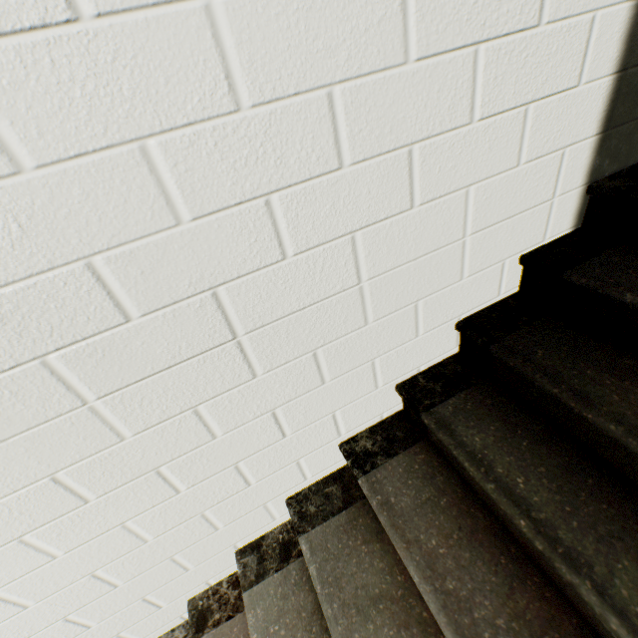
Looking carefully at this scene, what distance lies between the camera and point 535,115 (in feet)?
3.07

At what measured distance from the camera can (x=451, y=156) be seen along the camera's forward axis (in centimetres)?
89

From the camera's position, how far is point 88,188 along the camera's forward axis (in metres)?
0.60

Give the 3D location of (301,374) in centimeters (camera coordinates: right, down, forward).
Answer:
(-6, 18, 106)

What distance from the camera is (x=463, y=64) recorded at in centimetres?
77

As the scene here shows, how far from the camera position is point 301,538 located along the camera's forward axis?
126 cm

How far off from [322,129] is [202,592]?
6.37 feet

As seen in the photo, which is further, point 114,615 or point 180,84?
point 114,615

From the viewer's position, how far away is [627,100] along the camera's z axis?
1.06 meters

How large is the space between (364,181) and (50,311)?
2.55ft

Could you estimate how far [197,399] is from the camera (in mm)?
941

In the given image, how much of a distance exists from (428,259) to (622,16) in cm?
83

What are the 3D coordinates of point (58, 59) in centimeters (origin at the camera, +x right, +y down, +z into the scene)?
(-41, -41, 51)

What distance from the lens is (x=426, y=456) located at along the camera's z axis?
4.04 feet

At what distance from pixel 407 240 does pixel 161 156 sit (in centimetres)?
68

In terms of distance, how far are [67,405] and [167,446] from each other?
1.00 feet

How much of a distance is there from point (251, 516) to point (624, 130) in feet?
6.70

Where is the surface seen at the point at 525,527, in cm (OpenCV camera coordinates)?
(55, 56, 85)

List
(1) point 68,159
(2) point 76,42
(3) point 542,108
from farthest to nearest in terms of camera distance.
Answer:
(3) point 542,108
(1) point 68,159
(2) point 76,42

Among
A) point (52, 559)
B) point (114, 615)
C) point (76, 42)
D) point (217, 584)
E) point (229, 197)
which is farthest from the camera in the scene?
point (217, 584)

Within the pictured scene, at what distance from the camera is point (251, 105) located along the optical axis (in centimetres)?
64

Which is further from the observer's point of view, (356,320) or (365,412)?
(365,412)

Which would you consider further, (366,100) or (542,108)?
(542,108)
